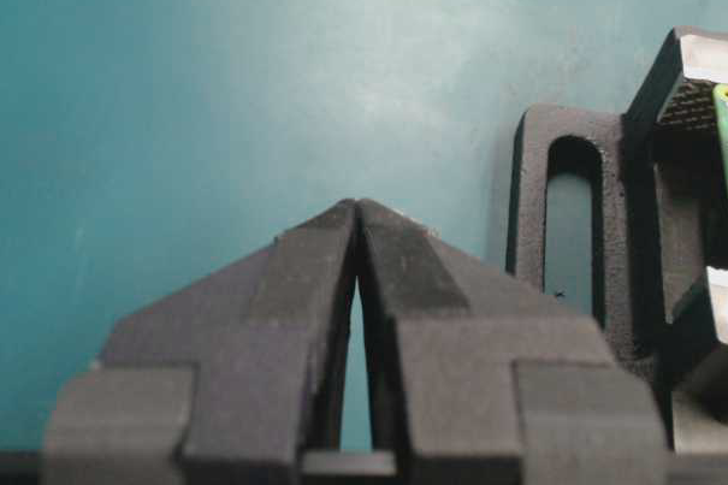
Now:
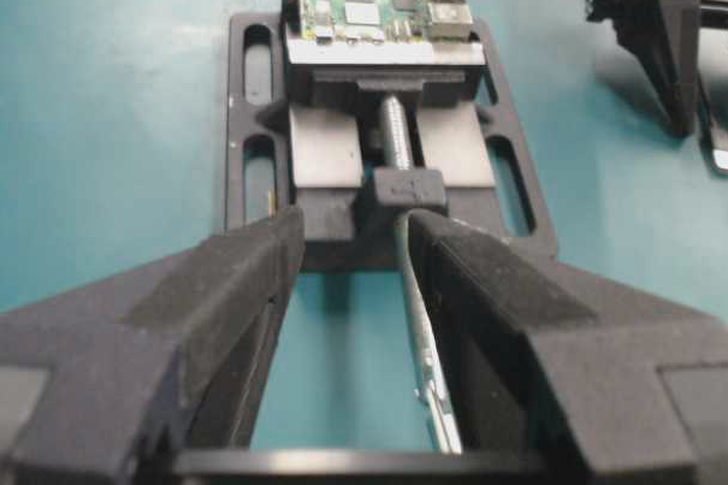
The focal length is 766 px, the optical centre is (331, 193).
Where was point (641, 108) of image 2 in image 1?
out of view
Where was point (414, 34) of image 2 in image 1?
out of view
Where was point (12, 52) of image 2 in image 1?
[120, 127]
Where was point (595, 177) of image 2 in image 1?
out of view
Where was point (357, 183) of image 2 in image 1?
out of view
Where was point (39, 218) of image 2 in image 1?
out of view
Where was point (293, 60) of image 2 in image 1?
out of view
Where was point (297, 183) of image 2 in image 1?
out of view
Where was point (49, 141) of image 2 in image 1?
hidden
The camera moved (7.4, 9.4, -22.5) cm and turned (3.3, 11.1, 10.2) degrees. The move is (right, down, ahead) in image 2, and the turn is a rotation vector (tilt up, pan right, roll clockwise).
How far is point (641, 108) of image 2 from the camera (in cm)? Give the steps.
In image 1: out of view, so can't triangulate
Depth: about 48.5 cm
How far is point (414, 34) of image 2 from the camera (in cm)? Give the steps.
In image 1: out of view, so can't triangulate
Depth: about 41.4 cm
